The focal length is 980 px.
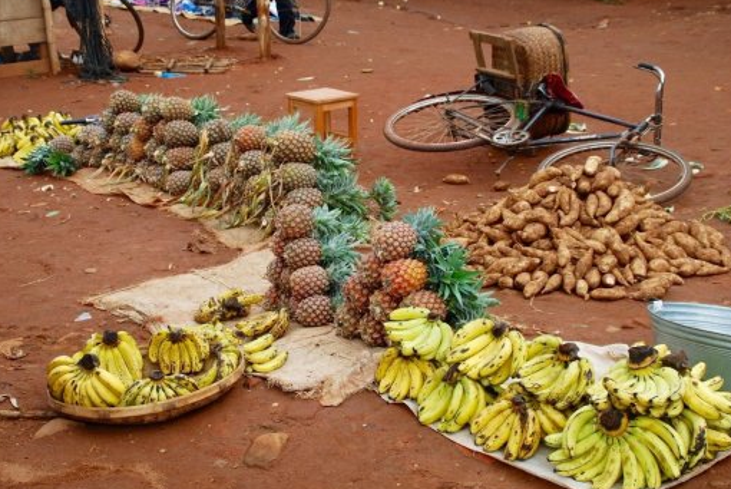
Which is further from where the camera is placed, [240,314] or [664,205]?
[664,205]

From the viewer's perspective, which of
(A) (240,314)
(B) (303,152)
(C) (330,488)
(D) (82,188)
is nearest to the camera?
(C) (330,488)

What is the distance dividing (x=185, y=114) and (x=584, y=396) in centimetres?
474

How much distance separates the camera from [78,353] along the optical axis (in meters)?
4.71

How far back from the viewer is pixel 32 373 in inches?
197

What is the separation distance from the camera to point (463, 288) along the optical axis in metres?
4.82

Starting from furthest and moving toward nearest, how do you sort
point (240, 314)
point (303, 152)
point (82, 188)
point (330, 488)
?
point (82, 188)
point (303, 152)
point (240, 314)
point (330, 488)

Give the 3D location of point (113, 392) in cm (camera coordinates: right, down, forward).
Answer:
(-114, 67, 444)

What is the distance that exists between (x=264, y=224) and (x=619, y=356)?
2.93 m

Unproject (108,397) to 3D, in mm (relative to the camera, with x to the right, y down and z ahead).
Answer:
(-1155, 689, 4406)

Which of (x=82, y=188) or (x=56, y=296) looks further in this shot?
(x=82, y=188)

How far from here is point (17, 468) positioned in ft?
13.7

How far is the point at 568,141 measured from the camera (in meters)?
7.55

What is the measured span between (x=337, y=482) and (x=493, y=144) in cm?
413

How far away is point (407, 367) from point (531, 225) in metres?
1.87

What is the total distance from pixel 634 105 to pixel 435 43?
4234 mm

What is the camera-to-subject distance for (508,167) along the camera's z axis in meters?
8.18

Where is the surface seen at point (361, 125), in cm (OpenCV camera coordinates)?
(-4, -117, 961)

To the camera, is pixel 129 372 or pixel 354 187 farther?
pixel 354 187

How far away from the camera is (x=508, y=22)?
47.7ft

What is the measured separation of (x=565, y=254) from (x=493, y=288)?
478 mm

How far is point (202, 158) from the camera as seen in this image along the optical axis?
7.50m

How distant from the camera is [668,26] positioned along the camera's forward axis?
13304 millimetres
